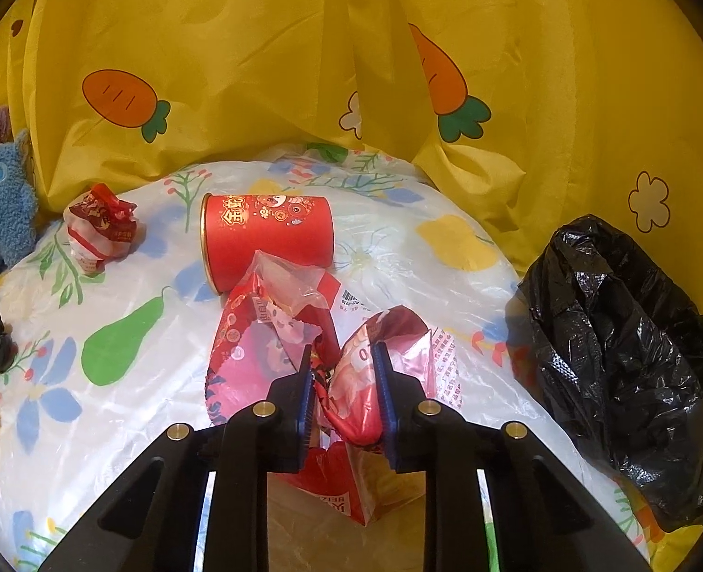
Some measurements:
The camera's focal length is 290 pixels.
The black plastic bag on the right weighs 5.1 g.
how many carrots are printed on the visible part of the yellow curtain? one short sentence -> There are two carrots visible on the curtain.
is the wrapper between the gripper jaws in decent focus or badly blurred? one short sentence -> It's in decent focus.
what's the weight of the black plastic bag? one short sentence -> The black plastic bag weighs 5.1 g.
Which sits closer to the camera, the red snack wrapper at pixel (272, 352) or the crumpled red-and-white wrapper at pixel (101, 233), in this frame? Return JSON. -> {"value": "red snack wrapper"}
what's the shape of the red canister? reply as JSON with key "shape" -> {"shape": "cylinder"}
